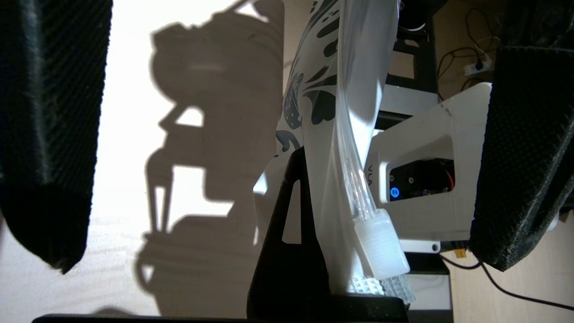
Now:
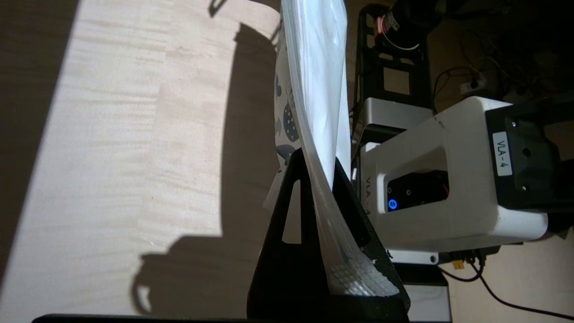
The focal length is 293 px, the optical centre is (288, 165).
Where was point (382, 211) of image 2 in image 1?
[384, 200]
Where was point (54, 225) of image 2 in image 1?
hidden
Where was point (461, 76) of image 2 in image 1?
[466, 57]
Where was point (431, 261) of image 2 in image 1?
[433, 249]
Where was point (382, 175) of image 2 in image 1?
[384, 163]
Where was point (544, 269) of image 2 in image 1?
[542, 253]
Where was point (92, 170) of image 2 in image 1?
hidden
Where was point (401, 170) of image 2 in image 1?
[404, 158]
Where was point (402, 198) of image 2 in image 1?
[404, 186]
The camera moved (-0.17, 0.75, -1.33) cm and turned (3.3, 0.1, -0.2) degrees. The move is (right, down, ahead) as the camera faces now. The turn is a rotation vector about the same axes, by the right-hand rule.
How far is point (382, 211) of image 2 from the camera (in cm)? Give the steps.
In image 1: (384, 200)
Lens distortion: small
With the camera's turn undone = (384, 200) rotated by (-3.3, -0.1, 0.2) degrees = (384, 218)
Shift in y = 218 - 211 = 7 px, too small to triangulate
Depth by eye: about 44.8 cm
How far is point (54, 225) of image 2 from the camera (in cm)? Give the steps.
In image 1: hidden, so can't triangulate
Depth by eye: about 22.7 cm
